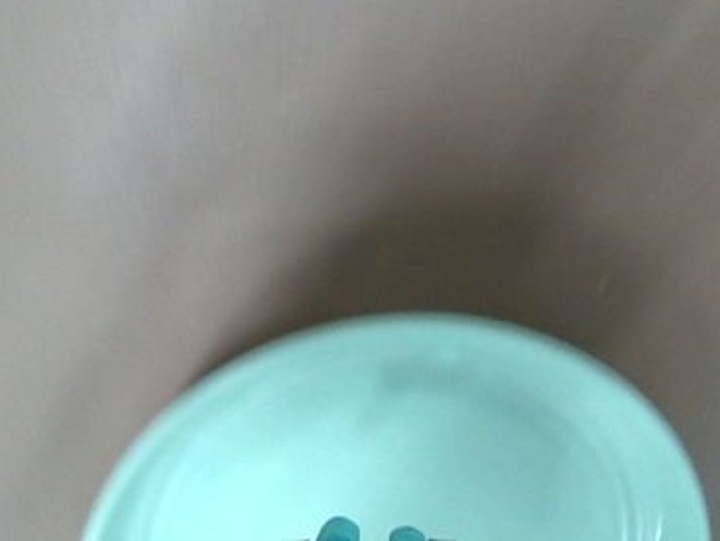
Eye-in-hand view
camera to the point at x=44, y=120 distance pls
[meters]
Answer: approx. 0.210 m
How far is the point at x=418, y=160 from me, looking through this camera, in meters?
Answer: approx. 0.217 m
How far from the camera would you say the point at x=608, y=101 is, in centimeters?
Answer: approx. 21.6 cm
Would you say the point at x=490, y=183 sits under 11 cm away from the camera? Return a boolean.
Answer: false
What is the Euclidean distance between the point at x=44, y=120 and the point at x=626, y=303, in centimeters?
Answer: approx. 17.6 cm
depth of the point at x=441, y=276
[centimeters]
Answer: approx. 22.7 cm
